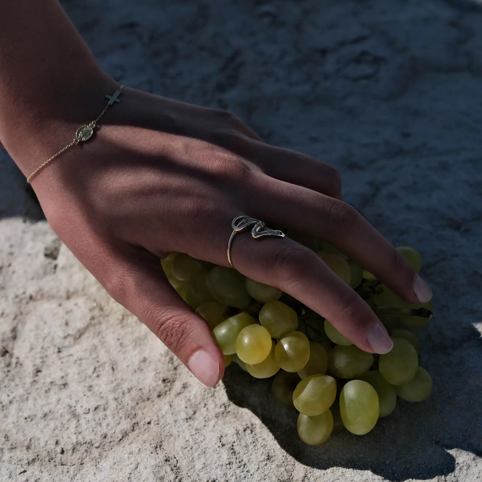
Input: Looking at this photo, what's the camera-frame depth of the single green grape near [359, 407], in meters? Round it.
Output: 0.31 meters, roughly.
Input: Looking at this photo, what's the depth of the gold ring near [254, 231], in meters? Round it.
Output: 0.33 meters, roughly.
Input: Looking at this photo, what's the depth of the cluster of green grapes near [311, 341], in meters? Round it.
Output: 0.34 meters, roughly.
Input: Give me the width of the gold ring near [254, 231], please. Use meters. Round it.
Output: Looks like 0.02 meters.
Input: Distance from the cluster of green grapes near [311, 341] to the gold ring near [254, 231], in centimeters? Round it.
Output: 6 centimeters or so.
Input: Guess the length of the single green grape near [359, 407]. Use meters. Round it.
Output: I'd guess 0.02 meters.
